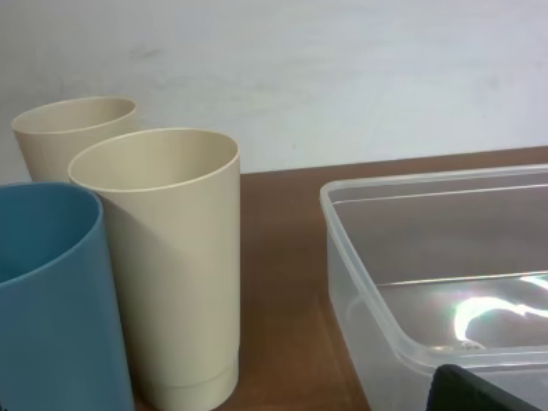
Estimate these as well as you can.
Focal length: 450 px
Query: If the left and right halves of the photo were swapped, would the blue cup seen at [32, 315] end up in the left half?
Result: no
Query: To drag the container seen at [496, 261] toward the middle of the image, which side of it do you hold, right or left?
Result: left
